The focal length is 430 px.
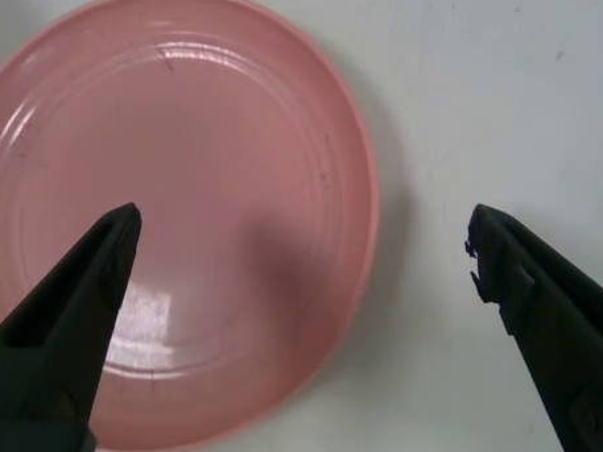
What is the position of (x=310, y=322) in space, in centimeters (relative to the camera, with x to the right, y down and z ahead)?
(0.3, 3.3, 14.8)

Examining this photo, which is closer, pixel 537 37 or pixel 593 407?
pixel 593 407

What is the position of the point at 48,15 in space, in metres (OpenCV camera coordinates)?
(-0.120, -0.100, 0.194)

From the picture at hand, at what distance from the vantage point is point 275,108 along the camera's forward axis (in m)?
0.16

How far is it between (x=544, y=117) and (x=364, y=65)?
68 mm

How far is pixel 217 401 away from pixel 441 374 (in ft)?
0.26

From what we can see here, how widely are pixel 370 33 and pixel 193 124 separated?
0.261ft

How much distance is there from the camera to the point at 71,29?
0.17 m

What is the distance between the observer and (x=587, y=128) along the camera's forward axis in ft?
0.51

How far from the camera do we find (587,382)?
0.08m

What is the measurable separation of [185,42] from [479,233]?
12.8cm

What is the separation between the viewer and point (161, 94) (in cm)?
17.3

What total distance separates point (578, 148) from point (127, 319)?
178 mm

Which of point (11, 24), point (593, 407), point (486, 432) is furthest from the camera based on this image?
point (11, 24)

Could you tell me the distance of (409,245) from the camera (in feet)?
0.51

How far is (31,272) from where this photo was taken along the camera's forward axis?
173mm

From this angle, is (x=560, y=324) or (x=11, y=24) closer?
(x=560, y=324)

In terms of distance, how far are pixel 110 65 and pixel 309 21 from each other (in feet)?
0.27

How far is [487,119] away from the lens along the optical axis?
0.527 ft

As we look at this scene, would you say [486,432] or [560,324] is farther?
[486,432]

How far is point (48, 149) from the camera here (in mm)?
177

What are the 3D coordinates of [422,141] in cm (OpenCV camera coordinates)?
(4.4, -3.1, 16.2)

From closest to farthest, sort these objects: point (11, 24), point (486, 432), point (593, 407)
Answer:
point (593, 407)
point (486, 432)
point (11, 24)
